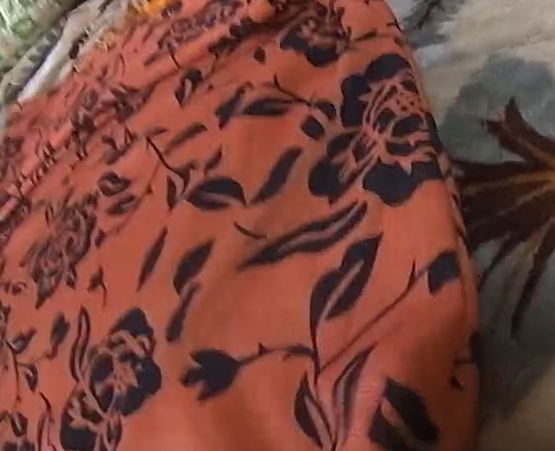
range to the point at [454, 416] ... 4in
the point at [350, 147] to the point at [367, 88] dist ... 1in
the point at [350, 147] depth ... 7in
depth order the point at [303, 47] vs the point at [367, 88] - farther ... The point at [303, 47]
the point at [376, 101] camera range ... 7in
